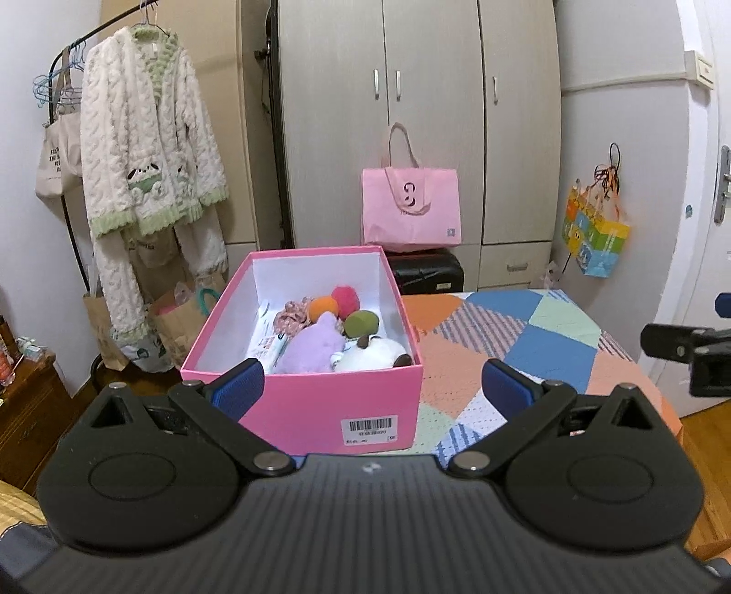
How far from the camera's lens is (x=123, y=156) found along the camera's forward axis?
2.196ft

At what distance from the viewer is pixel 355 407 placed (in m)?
0.267

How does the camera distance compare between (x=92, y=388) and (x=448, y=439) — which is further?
(x=92, y=388)

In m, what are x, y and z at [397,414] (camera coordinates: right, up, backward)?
(0.024, -0.113, -0.276)

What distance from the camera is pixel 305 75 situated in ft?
3.122

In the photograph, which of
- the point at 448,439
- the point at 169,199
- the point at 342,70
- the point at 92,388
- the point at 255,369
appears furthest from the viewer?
the point at 92,388

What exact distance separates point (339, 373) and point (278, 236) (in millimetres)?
1256

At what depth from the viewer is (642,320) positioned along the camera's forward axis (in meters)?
0.756

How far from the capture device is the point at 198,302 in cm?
103.6

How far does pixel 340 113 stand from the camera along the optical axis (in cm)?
101.7

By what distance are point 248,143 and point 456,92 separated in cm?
76.4

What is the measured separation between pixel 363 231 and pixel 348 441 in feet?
2.678

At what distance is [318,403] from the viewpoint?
263mm

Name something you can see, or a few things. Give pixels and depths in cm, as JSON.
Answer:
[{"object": "purple plush", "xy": [310, 349], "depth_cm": 36.6}, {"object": "pink box", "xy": [319, 411], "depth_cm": 26.7}, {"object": "white plush", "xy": [373, 355], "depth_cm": 29.5}]

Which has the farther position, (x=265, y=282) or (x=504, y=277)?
(x=504, y=277)

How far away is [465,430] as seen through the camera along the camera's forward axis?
0.321 meters

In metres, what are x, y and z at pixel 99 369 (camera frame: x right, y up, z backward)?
(-1.208, -0.392, -1.135)

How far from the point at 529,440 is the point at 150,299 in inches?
61.31
